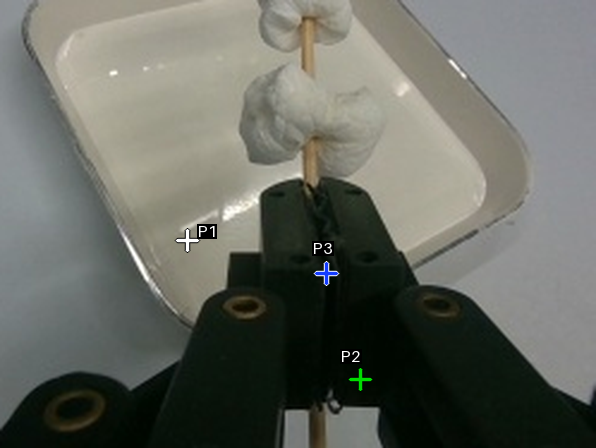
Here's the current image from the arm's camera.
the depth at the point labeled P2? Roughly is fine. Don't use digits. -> Eighty-three millimetres
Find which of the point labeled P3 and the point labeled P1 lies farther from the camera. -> The point labeled P1
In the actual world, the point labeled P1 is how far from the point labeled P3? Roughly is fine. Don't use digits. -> Ninety-one millimetres
